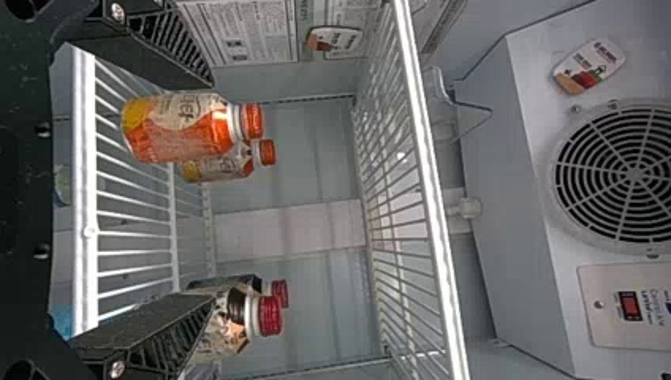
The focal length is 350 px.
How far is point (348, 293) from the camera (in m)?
0.618
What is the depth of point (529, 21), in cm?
46.3
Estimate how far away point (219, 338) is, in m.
0.310
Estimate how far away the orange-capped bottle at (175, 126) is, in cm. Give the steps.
Actual span ≈ 13.0 cm
Edge pixels: (124, 133), (262, 117)
Span in pixels = √((262 − 124)² + (133 − 117)²) = 139 px
Distance = focal length × actual span ÷ span in pixels = 350 × 13.0 ÷ 139 = 32.7 cm
